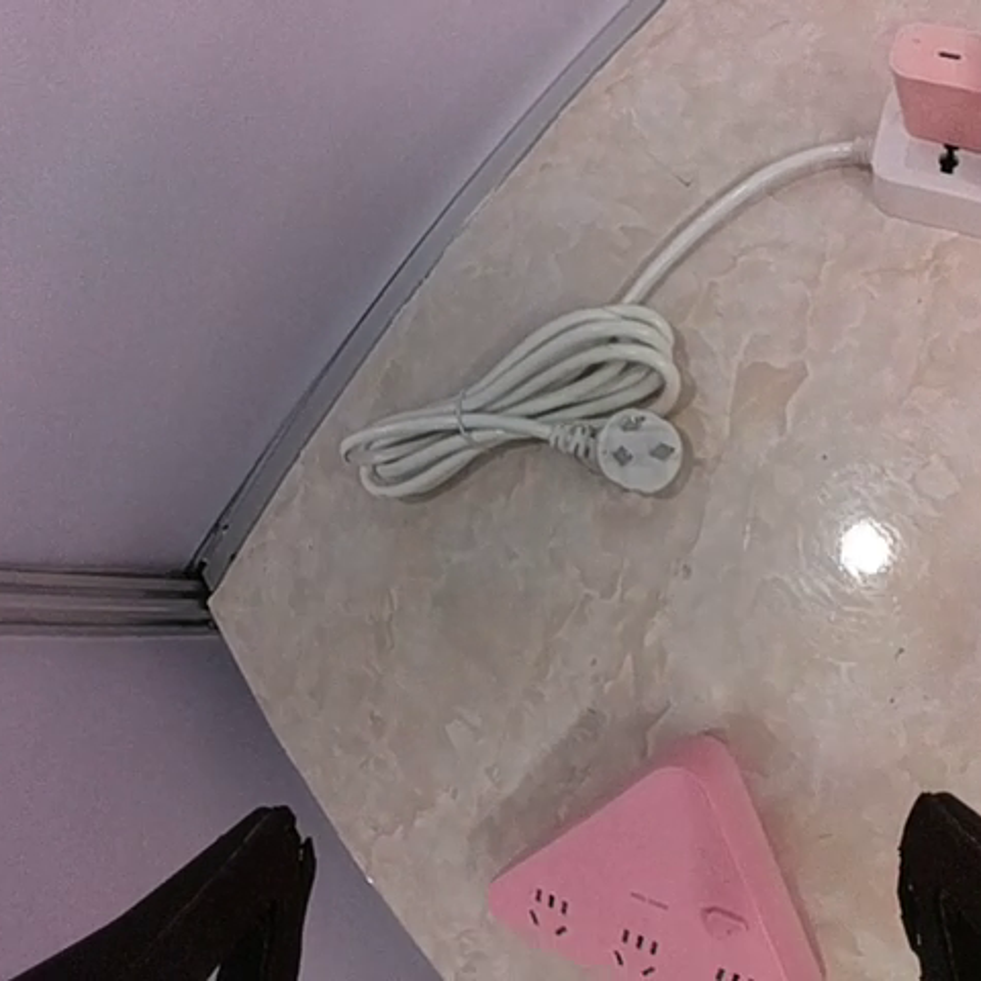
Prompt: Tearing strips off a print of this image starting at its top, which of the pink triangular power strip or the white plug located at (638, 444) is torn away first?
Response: The white plug

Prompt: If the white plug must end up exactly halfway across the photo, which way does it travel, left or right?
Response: Left

